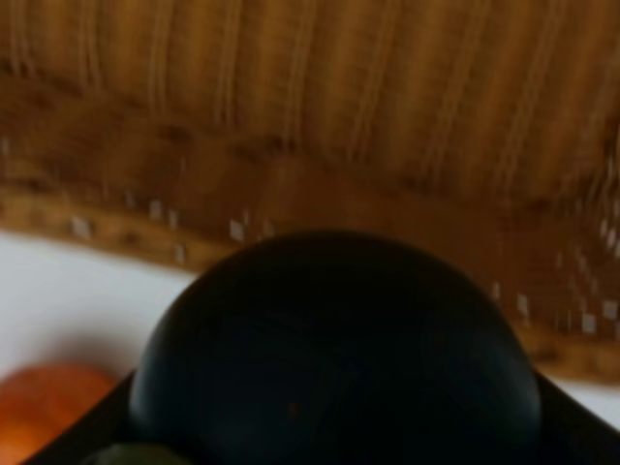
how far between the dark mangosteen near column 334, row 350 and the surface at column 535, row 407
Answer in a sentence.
That's roughly 3.4 cm.
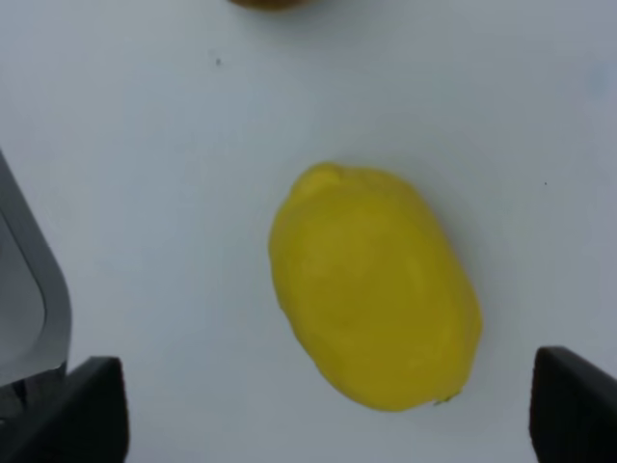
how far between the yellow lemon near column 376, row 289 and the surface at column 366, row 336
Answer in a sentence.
That's roughly 1.6 cm.
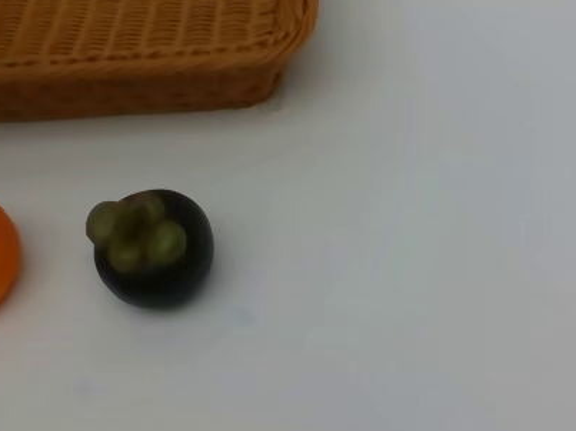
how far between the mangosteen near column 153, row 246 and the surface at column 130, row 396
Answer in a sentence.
That's roughly 7.4 cm.
